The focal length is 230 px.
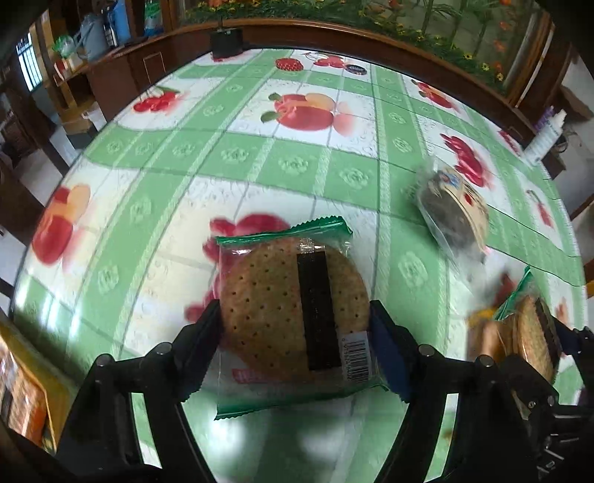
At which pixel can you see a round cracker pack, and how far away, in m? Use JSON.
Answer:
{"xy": [293, 312], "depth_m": 0.102}

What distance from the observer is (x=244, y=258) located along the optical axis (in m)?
0.115

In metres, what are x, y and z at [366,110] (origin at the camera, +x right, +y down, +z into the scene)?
(0.084, -0.156, 0.222)

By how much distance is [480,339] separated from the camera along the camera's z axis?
10.2cm

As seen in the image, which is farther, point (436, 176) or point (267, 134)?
point (267, 134)

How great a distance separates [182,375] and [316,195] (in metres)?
0.136

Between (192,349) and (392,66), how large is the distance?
0.511 m

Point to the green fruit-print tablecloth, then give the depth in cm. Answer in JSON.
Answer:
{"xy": [230, 156], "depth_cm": 17.1}

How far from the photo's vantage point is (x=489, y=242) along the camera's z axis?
15.5 cm

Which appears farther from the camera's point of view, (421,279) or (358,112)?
(358,112)

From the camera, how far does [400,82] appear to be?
28.5cm

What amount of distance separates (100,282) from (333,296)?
156mm

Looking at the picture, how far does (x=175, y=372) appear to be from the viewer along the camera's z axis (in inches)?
2.49

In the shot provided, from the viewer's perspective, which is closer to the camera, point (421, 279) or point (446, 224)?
point (446, 224)

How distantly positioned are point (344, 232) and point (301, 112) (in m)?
0.156

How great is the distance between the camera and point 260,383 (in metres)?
0.089

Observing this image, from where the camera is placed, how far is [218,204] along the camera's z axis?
15.0 cm

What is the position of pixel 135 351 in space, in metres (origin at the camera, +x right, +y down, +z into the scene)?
(-0.096, 0.064, 0.103)

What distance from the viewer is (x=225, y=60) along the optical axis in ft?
0.931
